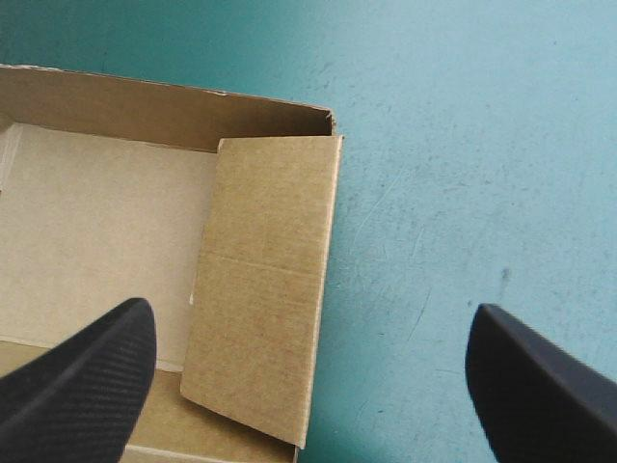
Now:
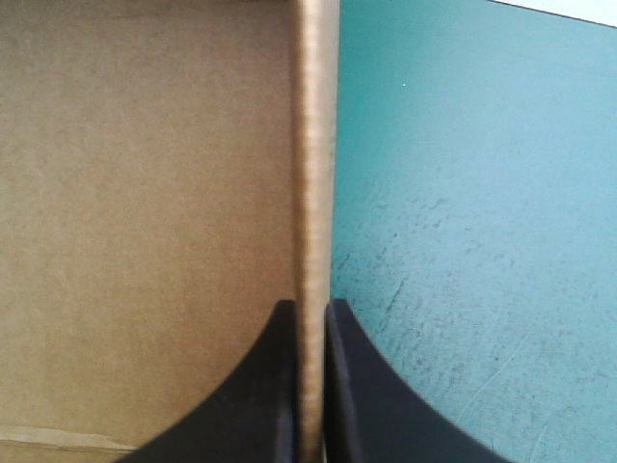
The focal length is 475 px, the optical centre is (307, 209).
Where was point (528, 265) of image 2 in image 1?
[403, 109]
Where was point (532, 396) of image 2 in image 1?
[411, 209]
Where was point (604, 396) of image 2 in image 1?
[465, 200]
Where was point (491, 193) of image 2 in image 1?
[369, 53]
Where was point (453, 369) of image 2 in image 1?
[349, 199]
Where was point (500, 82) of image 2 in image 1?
out of view
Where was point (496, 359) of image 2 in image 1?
[383, 186]
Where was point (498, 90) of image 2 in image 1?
out of view
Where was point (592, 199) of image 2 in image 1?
[450, 48]
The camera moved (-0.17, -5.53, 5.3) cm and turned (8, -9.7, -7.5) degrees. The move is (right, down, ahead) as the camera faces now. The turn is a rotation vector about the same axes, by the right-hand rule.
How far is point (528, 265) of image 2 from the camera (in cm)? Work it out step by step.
In image 1: (403, 109)
Lens distortion: small
Corrected for the turn = (403, 109) rotated by (-8, 9.7, 7.5) degrees = (496, 192)
Parallax in y = 192 − 265 = -73 px
Pixels from centre = 192 − 209 = -17 px
Depth = (focal length × move down − pixels from centre × move ahead) ÷ parallax = (475 × (-5.53) − (-17) × 5.3) ÷ (-73) = (-2626.75 − (-90.1)) ÷ (-73) = -2536.65 ÷ (-73) = 34.7 cm
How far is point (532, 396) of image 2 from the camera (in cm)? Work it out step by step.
In image 1: (411, 209)
Lens distortion: small
Corrected for the turn = (411, 209) rotated by (-8, 9.7, 7.5) degrees = (496, 298)
Parallax in y = 298 − 396 = -98 px
Pixels from centre = 298 − 209 = 89 px
Depth = (focal length × move down − pixels from centre × move ahead) ÷ parallax = (475 × (-5.53) − 89 × 5.3) ÷ (-98) = (-2626.75 − 471.7) ÷ (-98) = -3098.45 ÷ (-98) = 31.6 cm
